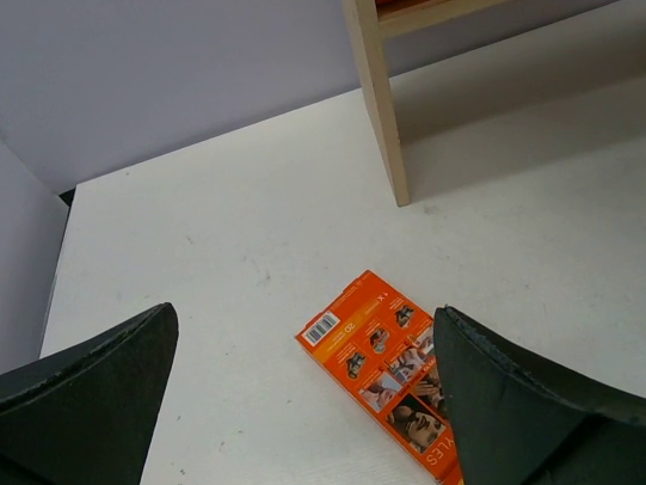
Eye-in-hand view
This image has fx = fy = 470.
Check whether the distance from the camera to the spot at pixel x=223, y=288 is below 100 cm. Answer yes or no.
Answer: Yes
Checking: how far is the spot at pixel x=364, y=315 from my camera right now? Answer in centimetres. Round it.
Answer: 43 cm from the camera.
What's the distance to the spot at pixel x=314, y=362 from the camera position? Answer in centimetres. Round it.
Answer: Close to 44 cm.
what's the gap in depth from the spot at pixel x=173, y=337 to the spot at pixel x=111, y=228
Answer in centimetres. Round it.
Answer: Something like 50 cm.
